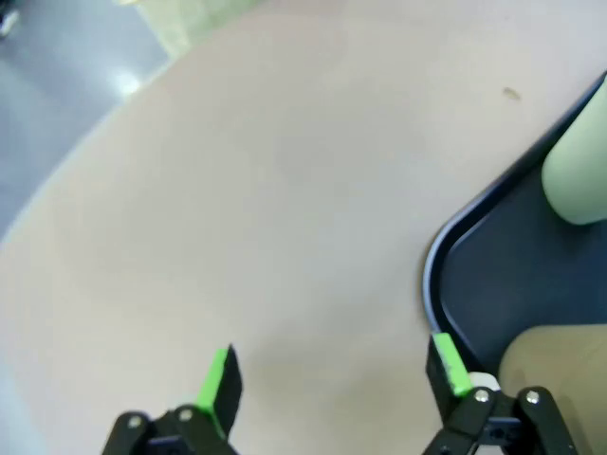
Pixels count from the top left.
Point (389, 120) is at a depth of 25.3 cm.
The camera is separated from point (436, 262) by 22.4 cm.
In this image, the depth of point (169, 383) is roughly 25.3 cm.
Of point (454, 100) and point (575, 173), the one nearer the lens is point (575, 173).
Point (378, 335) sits 23.0 cm from the camera.
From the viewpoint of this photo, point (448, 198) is 23.5 cm away.
